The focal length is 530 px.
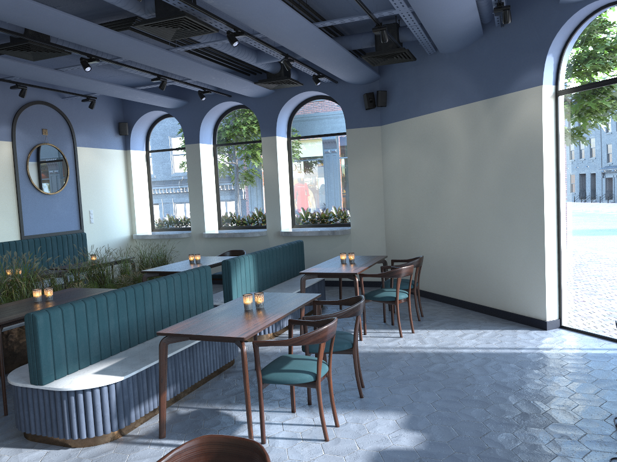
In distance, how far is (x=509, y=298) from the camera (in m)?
6.41

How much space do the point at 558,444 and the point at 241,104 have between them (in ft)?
26.9

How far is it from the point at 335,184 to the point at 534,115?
4.31 metres

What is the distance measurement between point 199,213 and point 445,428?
24.2 feet

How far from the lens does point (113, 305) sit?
4261mm

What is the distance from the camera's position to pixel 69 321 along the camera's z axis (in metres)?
3.84

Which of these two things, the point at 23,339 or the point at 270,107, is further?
the point at 270,107

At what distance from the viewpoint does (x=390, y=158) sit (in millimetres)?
8563

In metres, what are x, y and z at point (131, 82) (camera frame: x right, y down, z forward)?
(-3.35, -2.81, 10.12)

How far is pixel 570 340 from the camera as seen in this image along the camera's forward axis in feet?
18.0

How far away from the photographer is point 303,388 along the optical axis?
4.55 meters

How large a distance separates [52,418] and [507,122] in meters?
5.45

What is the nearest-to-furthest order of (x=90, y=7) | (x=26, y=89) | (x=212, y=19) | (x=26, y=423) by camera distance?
(x=26, y=423)
(x=212, y=19)
(x=90, y=7)
(x=26, y=89)

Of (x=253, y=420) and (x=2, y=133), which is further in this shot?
(x=2, y=133)

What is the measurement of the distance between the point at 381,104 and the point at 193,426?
6.05 metres

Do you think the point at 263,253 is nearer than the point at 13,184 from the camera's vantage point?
Yes

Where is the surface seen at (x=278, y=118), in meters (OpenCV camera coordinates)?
(-0.54, -1.99, 9.44)

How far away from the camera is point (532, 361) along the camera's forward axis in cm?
492

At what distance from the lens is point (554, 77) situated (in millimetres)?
5770

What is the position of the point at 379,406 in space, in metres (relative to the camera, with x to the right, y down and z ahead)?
(0.55, 1.35, 4.09)

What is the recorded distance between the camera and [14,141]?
8.30 meters

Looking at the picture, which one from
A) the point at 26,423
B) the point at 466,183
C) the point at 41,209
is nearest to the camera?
the point at 26,423

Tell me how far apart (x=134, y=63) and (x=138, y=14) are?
233 centimetres
